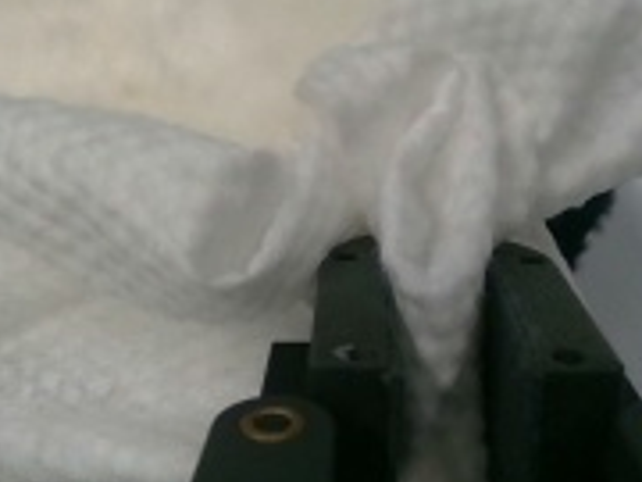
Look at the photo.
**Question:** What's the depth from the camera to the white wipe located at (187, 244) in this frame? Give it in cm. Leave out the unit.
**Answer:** 9.6

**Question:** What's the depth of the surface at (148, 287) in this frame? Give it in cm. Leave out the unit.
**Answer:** 10.5

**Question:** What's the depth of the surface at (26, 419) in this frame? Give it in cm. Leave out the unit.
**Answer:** 10.9

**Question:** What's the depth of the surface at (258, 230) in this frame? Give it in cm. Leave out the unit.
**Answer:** 10.5

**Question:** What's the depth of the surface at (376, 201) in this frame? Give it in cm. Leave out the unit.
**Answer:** 10.8

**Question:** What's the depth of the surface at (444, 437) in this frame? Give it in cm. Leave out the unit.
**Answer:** 9.2

